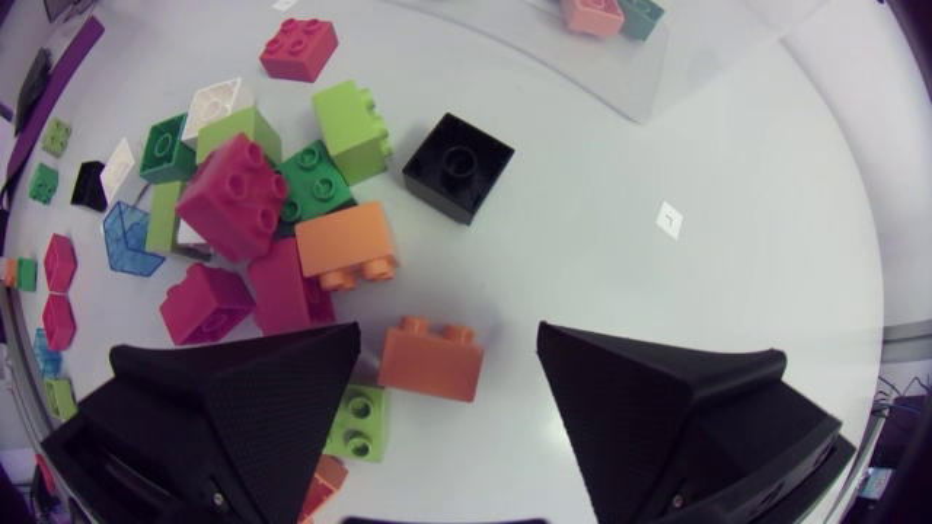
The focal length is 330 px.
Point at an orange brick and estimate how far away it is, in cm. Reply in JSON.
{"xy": [433, 360], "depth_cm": 9.9}
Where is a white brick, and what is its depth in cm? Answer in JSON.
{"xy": [219, 106], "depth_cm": 12.4}
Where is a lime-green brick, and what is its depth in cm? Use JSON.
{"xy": [351, 128], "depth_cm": 11.3}
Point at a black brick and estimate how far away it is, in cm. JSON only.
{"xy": [456, 163], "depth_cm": 12.8}
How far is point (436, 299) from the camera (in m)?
0.134
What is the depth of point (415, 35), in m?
0.160
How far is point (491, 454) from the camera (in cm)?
12.2
